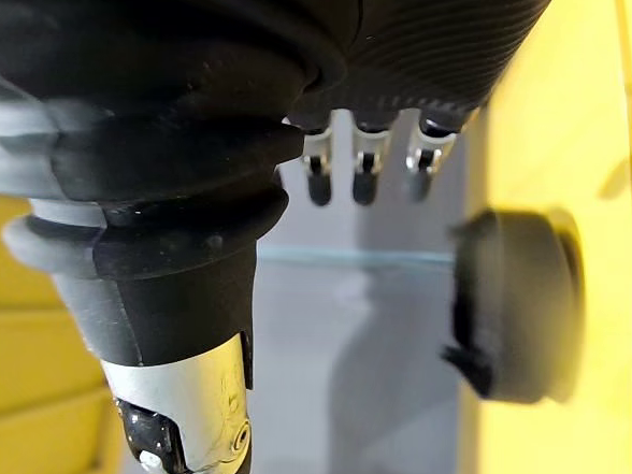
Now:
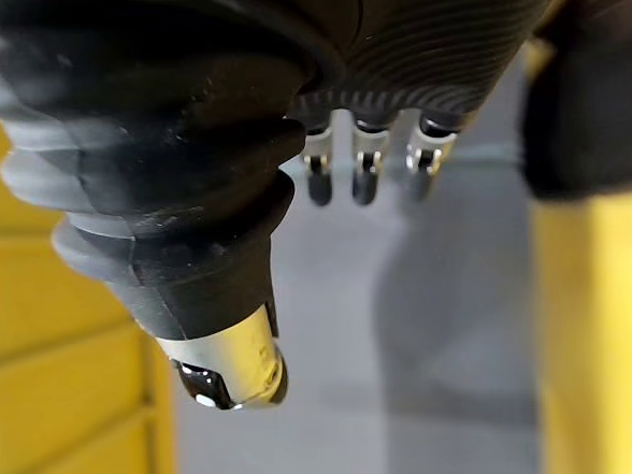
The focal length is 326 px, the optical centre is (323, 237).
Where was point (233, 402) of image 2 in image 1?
on the gripper
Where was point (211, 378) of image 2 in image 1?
on the gripper
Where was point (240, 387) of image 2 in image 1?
on the gripper
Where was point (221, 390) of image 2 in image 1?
on the gripper
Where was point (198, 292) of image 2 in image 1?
on the gripper
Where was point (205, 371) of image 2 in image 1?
on the gripper
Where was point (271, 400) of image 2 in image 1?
on the gripper
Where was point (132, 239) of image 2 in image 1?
on the gripper
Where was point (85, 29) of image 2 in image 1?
on the gripper
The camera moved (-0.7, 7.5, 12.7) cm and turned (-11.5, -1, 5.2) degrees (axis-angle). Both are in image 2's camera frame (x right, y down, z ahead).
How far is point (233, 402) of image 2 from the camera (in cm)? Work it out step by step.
In image 1: it moves with the camera, so can't triangulate
Depth ≈ 9.5 cm
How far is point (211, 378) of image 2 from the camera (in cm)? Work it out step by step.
In image 1: it moves with the camera, so can't triangulate
Depth ≈ 9.0 cm
